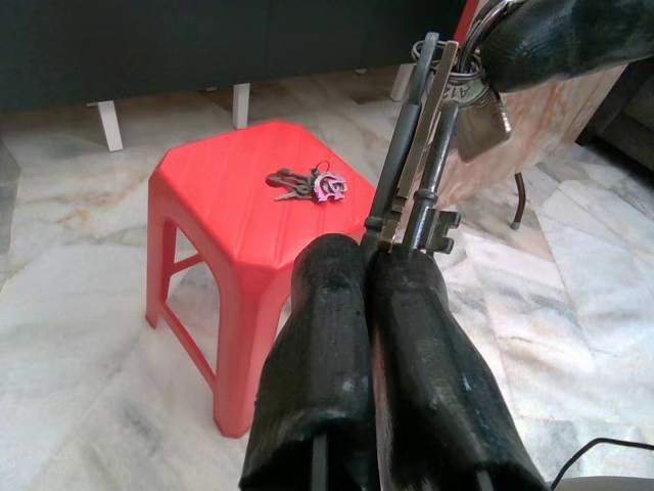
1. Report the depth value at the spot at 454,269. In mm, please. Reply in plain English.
I'd estimate 1208 millimetres.
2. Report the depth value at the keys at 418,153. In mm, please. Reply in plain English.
I'd estimate 98 millimetres.
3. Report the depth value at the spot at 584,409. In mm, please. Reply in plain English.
I'd estimate 996 millimetres.
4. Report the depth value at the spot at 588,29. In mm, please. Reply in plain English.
I'd estimate 108 millimetres.
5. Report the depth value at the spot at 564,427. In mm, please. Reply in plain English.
I'd estimate 955 millimetres.
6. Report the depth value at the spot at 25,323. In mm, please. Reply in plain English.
I'd estimate 860 millimetres.
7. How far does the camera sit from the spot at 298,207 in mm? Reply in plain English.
I'd estimate 589 millimetres.
